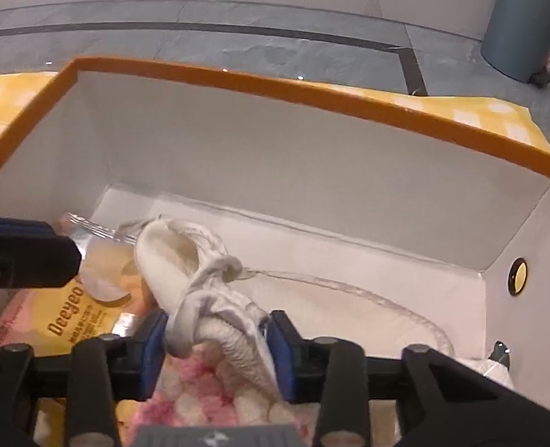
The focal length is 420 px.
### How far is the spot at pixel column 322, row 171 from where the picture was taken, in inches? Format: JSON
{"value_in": 9.5}

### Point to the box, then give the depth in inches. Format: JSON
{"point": [316, 108], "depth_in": 8.4}

